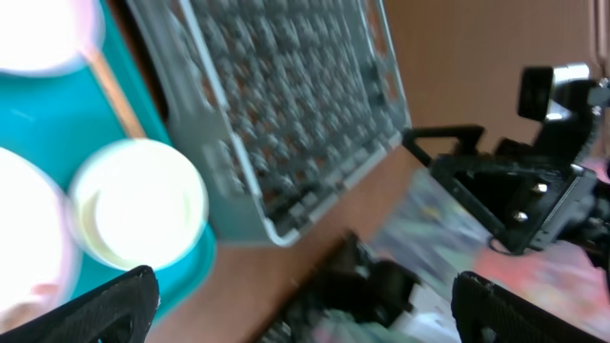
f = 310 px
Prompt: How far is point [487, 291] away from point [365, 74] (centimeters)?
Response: approximately 64.9 centimeters

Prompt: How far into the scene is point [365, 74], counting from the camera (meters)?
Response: approximately 0.674 meters

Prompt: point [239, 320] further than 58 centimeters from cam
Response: nope

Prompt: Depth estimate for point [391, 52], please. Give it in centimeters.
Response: approximately 66.5 centimeters

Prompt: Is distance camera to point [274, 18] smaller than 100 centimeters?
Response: yep

